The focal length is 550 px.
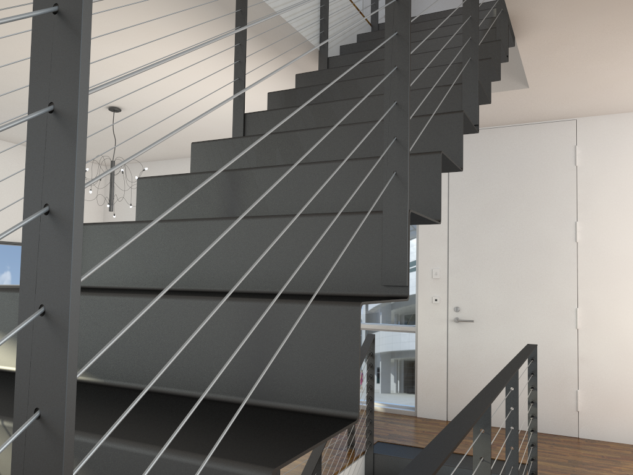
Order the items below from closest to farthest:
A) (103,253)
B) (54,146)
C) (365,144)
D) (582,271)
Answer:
(54,146) < (103,253) < (365,144) < (582,271)

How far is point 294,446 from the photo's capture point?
65 centimetres

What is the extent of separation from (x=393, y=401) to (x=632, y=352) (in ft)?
5.72

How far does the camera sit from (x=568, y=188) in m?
3.83

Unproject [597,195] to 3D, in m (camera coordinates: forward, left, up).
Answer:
(3.75, -1.92, 0.39)

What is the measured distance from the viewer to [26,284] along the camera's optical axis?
1.20 ft

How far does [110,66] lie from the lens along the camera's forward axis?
3055mm

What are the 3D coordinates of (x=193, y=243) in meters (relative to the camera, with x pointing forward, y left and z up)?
(1.24, 0.28, 0.02)

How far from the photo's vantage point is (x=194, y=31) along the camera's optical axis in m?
2.61

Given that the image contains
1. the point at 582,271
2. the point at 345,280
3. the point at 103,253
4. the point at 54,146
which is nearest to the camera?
the point at 54,146

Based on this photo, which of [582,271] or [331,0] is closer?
[331,0]

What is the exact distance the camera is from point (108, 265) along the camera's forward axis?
135 centimetres

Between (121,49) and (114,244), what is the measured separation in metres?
1.87

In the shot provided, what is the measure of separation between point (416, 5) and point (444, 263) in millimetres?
2084

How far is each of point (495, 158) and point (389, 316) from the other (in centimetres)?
146

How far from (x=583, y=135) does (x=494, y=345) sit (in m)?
1.60

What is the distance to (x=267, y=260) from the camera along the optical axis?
115 cm

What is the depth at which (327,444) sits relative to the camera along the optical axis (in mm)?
3456

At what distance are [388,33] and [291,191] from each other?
1.62 feet

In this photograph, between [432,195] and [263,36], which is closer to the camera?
[432,195]

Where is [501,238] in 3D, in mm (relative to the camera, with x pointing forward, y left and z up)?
(4005, -1349, 98)

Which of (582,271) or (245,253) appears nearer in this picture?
(245,253)

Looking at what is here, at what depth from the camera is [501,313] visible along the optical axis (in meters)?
3.98
